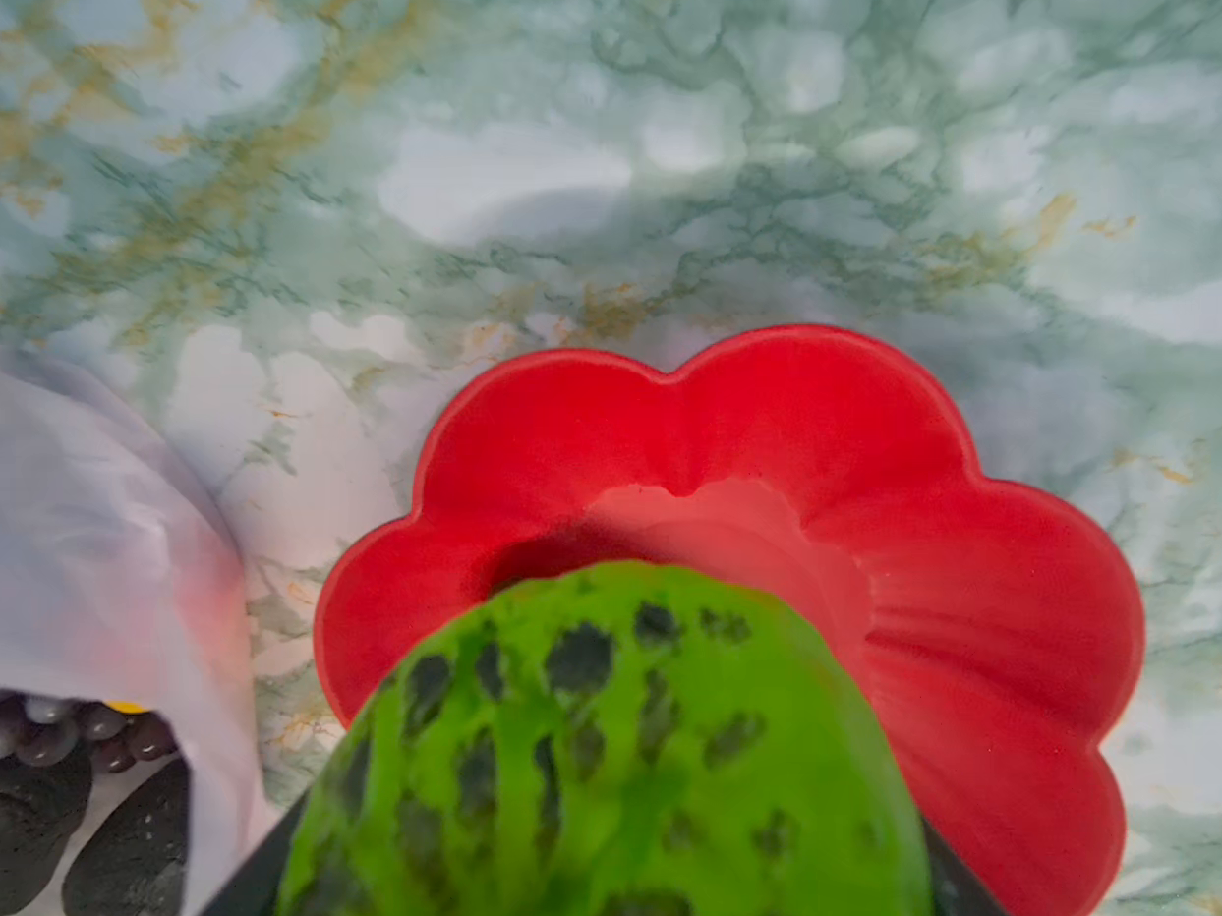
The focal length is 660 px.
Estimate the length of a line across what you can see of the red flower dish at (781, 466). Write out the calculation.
Real size ≈ 21.0 cm
Edge pixels: (417, 469), (1129, 697)
Size in pixels = √((1129 − 417)² + (697 − 469)²) = 748 px
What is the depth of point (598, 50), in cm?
20.7
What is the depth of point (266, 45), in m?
0.219
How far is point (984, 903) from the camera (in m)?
0.067
